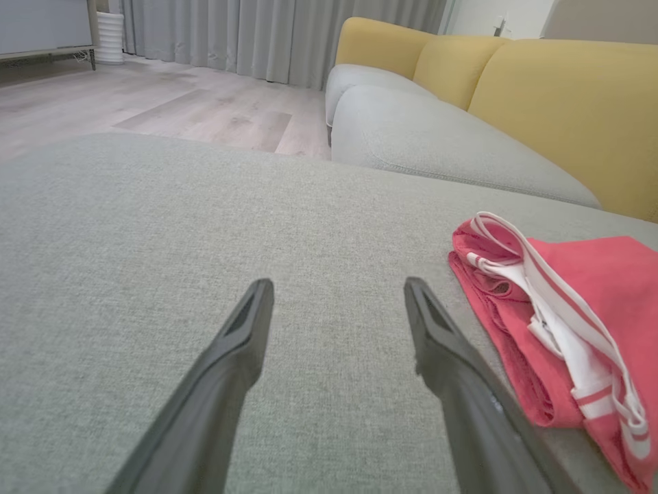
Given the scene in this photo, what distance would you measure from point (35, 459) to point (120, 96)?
2396mm

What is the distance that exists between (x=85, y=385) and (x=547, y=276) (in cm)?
25.1

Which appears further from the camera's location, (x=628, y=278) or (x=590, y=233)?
(x=590, y=233)

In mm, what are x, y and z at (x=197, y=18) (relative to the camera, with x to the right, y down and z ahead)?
(-1283, -2223, 3299)

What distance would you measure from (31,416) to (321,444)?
4.89 inches

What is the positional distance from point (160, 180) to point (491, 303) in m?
0.298

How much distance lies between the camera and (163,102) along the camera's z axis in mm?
2064

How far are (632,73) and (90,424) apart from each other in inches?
44.86

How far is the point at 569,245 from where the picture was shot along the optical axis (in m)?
0.254

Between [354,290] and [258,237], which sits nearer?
[354,290]

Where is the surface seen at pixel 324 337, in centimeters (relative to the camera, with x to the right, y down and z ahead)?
(-0.2, 5.2, 18.8)

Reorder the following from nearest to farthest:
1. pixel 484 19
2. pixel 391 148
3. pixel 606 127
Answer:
pixel 391 148
pixel 606 127
pixel 484 19

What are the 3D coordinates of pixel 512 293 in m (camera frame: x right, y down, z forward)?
(0.120, 0.030, 0.214)

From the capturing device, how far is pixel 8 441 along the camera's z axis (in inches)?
4.95

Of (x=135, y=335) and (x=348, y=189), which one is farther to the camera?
(x=348, y=189)

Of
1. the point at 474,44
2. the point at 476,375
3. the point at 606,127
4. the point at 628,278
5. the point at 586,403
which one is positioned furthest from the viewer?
the point at 474,44

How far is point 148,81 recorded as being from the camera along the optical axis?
97.22 inches

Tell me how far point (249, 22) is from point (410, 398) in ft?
13.029

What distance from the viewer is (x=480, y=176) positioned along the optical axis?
0.668 m

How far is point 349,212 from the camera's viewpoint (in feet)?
1.019

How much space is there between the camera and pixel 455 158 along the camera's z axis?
0.690 m

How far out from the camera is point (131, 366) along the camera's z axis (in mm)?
158

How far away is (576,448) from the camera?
0.528 feet
